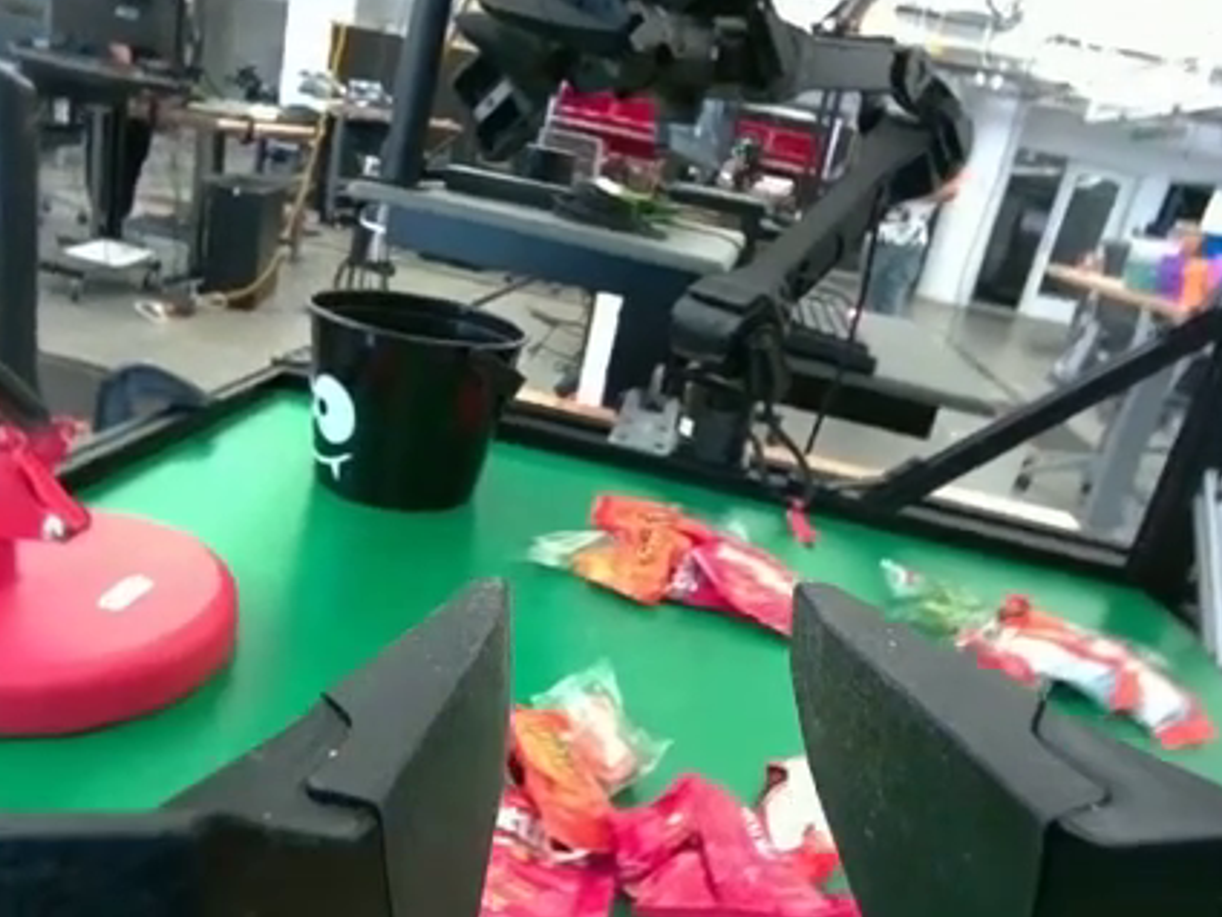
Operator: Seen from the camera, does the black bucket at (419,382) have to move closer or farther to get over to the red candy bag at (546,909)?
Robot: closer
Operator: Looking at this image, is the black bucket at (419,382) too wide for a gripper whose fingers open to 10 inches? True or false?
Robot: false
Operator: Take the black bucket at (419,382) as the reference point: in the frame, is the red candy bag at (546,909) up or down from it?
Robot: down
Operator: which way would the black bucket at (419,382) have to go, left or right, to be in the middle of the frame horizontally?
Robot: right
